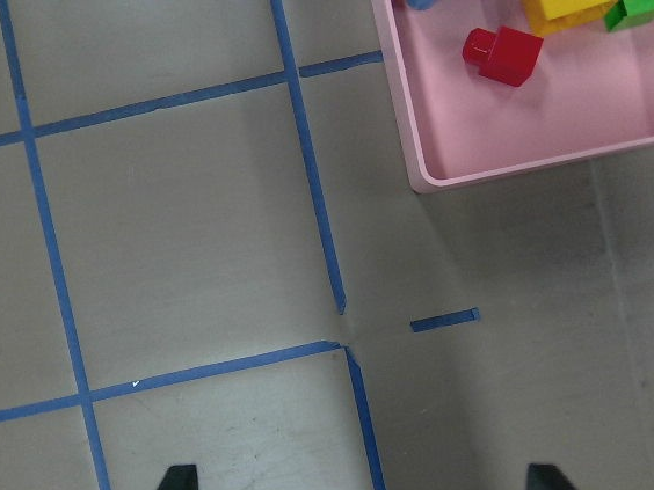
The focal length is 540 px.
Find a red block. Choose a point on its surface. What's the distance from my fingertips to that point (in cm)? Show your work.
Where the fingertips would meet: at (365, 472), depth ≈ 16.0 cm
Red block: at (504, 55), depth ≈ 43.9 cm
Forward = object depth - fingertip depth = 43.9 - 16.0 = 27.9 cm
Right of the fingertips ≈ 13.5 cm
Down from the fingertips ≈ -24.2 cm
Distance = √(forward² + right² + down²) = √(27.9² + 13.5² + (-24.2)²) = 39.3 cm
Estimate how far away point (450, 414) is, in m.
0.475
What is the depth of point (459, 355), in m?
0.474
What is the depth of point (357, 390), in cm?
47.6
